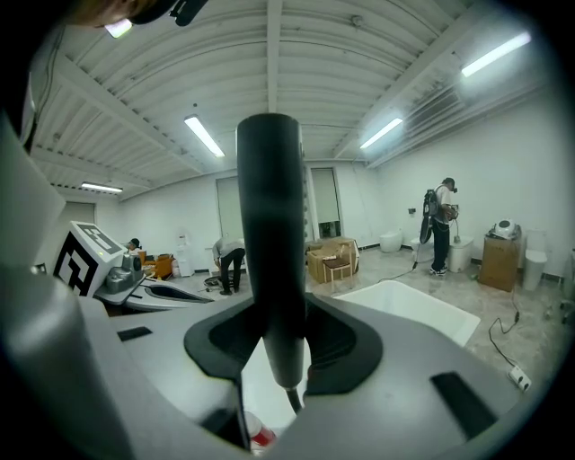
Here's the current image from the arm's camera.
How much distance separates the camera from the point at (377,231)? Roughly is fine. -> The point at (377,231) sits about 381 centimeters away.
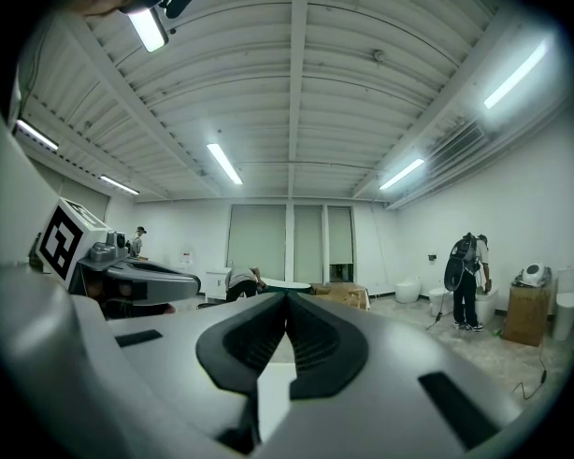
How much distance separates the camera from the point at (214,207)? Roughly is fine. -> The point at (214,207) sits about 376 centimeters away.
